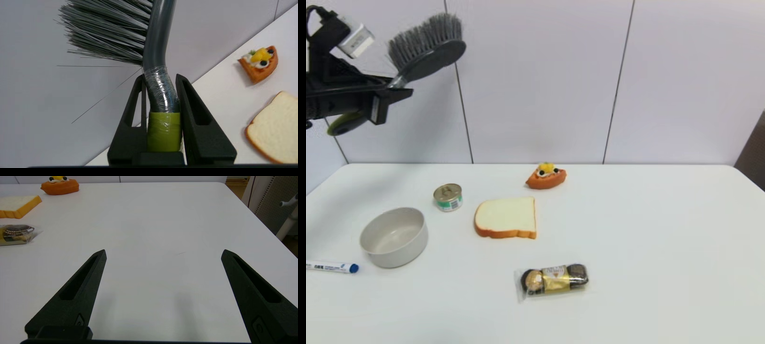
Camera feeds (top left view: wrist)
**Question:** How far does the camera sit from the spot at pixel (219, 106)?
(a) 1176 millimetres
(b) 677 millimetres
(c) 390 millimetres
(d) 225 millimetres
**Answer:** (c)

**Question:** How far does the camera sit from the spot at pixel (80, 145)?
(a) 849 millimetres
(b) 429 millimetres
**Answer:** (b)

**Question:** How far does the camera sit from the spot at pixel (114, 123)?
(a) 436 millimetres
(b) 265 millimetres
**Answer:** (a)

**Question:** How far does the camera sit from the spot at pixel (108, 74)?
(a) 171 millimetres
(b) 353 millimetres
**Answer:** (b)

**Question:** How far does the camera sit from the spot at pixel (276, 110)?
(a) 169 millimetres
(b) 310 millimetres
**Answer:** (b)

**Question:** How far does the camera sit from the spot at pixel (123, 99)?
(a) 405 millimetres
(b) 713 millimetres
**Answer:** (a)

